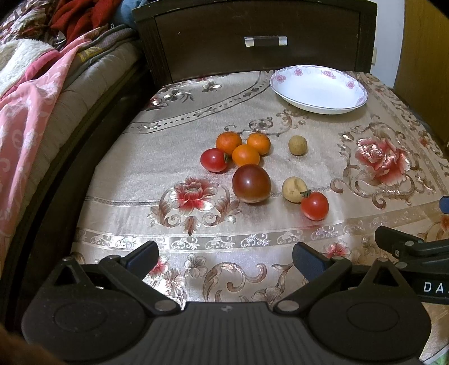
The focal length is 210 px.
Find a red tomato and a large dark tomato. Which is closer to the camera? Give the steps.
Red tomato: at (213, 160), depth: about 24.3 cm
Large dark tomato: at (251, 183), depth: about 20.2 cm
Depths: 20.2 < 24.3
Answer: large dark tomato
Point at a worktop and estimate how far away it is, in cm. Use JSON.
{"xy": [179, 112], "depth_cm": 36.0}
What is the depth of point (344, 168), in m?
0.234
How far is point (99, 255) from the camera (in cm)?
19.8
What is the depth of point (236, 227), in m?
0.212
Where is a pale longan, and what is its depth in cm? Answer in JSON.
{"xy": [297, 145], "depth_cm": 24.7}
